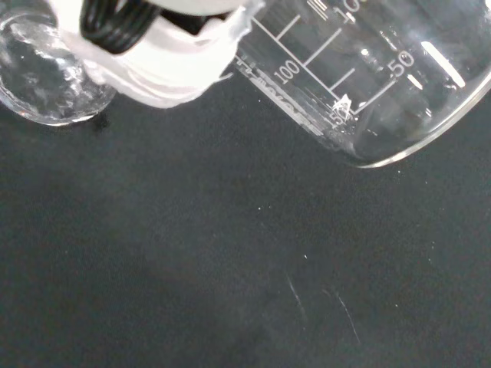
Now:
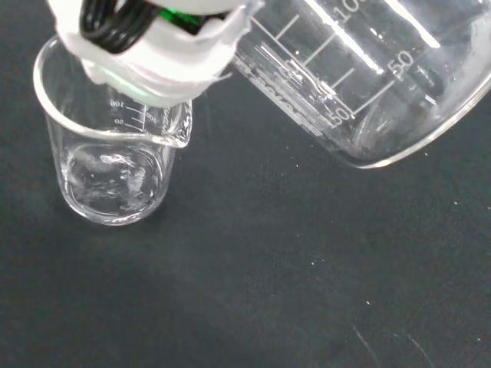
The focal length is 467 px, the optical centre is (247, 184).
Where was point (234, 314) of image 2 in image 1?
[171, 249]
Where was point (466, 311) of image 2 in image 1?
[389, 278]
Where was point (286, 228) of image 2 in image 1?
[238, 167]
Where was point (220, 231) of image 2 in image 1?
[169, 155]
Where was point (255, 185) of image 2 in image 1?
[213, 112]
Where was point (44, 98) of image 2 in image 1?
out of view
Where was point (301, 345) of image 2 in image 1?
[236, 290]
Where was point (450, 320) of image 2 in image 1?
[375, 284]
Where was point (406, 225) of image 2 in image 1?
[352, 186]
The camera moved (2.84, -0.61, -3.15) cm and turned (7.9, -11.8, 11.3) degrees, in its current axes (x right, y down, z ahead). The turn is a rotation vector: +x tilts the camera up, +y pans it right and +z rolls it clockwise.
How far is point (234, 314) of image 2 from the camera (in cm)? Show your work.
Same point in image 1: (171, 249)
Lens distortion: small
With the camera's turn undone = (171, 249) rotated by (-7.9, 11.8, -11.3) degrees = (287, 320)
Shift in x = 287 - 234 = 53 px
Pixels from centre = 287 - 247 = 40 px
Depth = (focal length * move right - pixels from centre * move ahead) / shift = (467 * 2.84 - 40 * (-3.15)) / 53 = (1326.28 - (-126)) / 53 = 1452.28 / 53 = 27.4 cm
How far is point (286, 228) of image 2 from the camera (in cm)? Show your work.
Same point in image 1: (238, 167)
Lens distortion: small
With the camera's turn undone = (238, 167) rotated by (-7.9, 11.8, -11.3) degrees = (338, 224)
Shift in x = 338 - 286 = 52 px
Pixels from centre = 338 - 247 = 91 px
Depth = (focal length * move right - pixels from centre * move ahead) / shift = (467 * 2.84 - 91 * (-3.15)) / 52 = (1326.28 - (-286.65)) / 52 = 1612.93 / 52 = 31.0 cm
